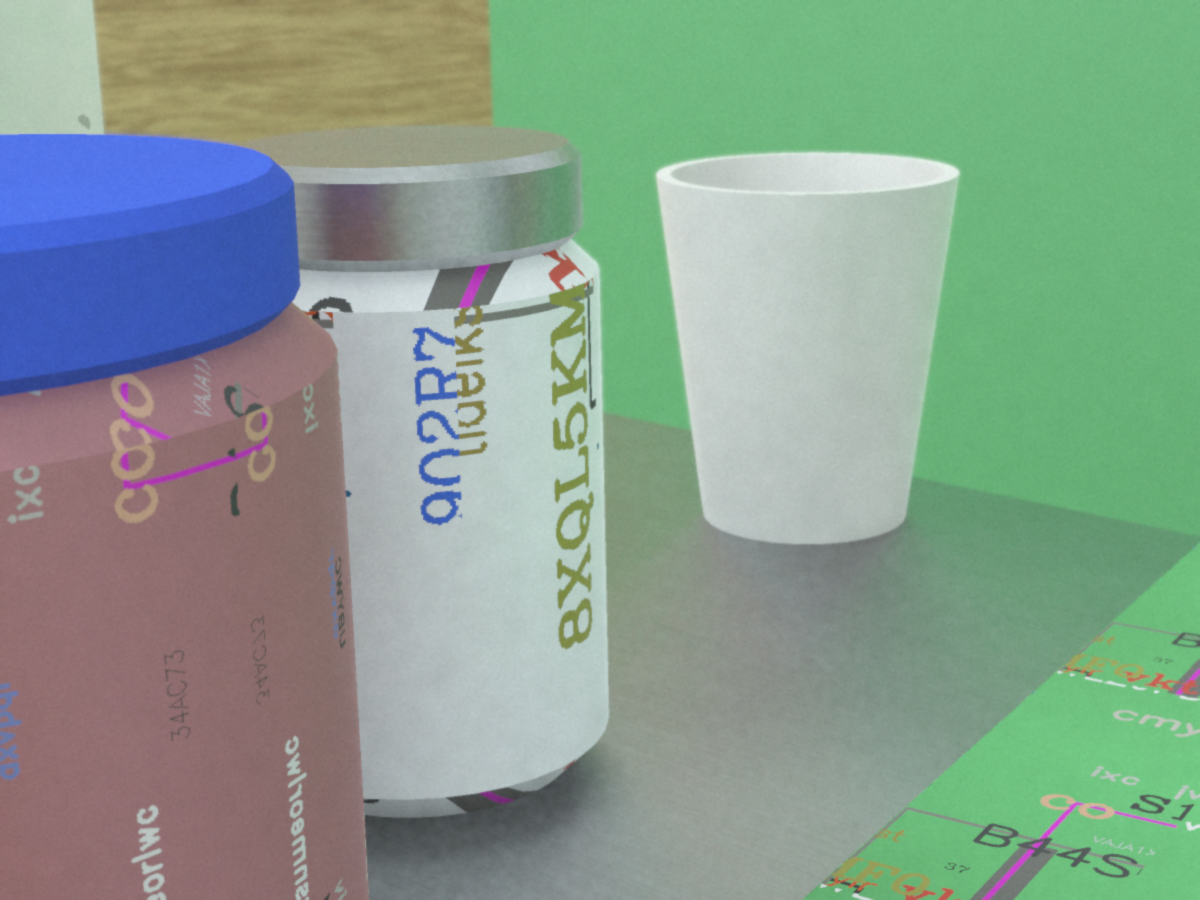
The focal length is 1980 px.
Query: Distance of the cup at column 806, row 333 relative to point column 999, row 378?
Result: 18.5 inches
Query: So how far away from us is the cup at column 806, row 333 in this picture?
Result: 16.4 inches
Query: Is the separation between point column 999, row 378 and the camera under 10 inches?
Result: No
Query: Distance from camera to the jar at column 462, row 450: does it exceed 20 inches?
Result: No
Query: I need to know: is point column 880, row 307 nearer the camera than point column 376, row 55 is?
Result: Yes
